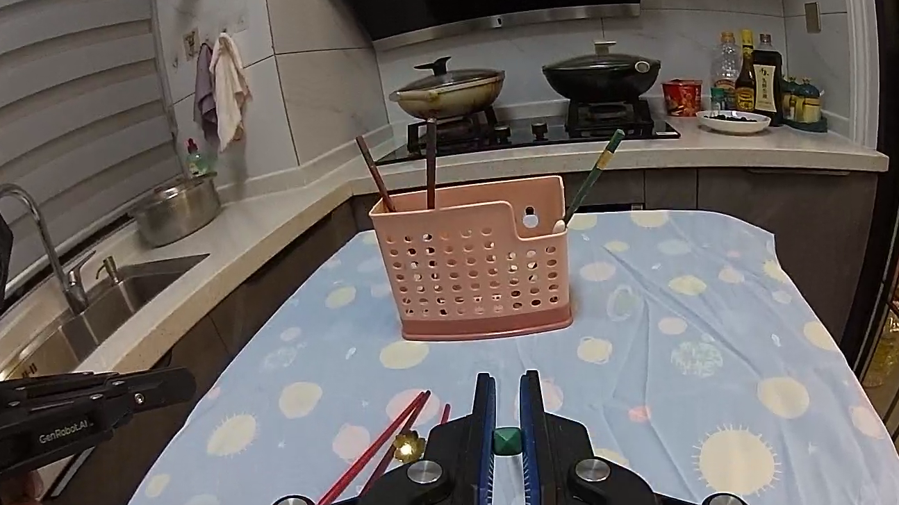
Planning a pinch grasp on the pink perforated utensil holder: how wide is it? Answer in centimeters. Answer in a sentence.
For the pink perforated utensil holder, the width is 18.1 cm.
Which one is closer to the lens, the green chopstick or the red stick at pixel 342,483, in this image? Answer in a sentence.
Checking the green chopstick against the red stick at pixel 342,483, the one with less depth is the red stick.
